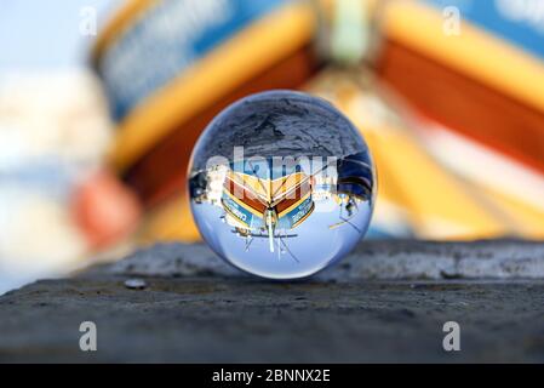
I'm curious how wide the crystal lens ball at pixel column 282, row 186 is. I need it in centimetres.
Answer:
8.0 cm.
